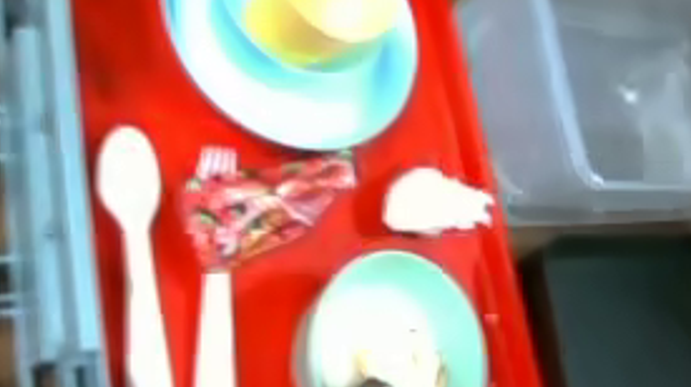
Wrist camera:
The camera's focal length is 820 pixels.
Query: Before I do anything, I need to know how wide the shiny red crinkled wrapper is. In millimetres, please. Roughly is fine. Write numbers in words.
Result: Forty-seven millimetres
Query: If you measured the shiny red crinkled wrapper with a tape, what would you get along its longest side (millimetres)? Roughly is fine. Write numbers in words.
Result: Ninety-one millimetres
Query: How far off is the white plastic fork from whoever took this picture (millimetres)? Roughly is fine. Write numbers in words.
Result: Four hundred eighty-seven millimetres
